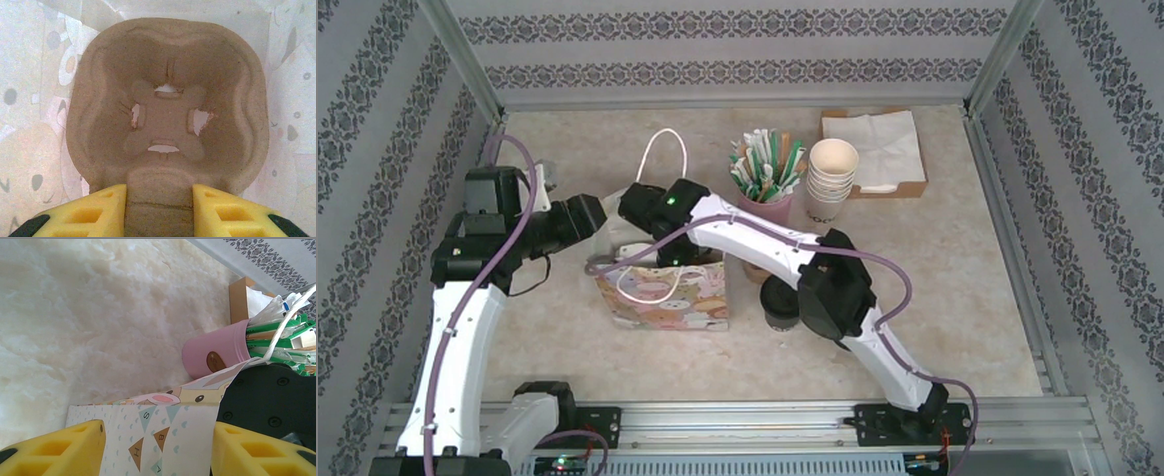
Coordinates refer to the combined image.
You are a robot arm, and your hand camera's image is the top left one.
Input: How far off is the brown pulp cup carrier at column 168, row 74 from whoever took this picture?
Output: Close to 13.7 cm.
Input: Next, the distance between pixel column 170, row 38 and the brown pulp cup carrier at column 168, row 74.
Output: I'd say 2.7 cm.
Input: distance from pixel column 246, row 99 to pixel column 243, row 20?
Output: Straight line: 6.9 cm.
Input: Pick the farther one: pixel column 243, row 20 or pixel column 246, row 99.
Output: pixel column 243, row 20
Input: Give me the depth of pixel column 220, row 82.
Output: About 12.6 cm.
